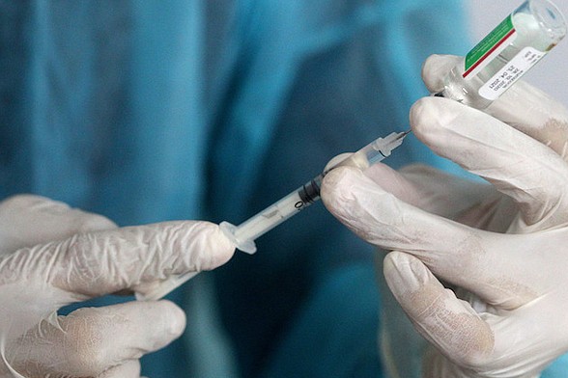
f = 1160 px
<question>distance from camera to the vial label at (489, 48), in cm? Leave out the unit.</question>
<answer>39.3</answer>
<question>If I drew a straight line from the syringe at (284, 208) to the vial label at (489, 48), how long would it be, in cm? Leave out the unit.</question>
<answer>10.5</answer>
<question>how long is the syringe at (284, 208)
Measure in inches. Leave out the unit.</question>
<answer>4.7</answer>
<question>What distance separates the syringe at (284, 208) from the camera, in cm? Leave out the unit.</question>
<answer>44.7</answer>
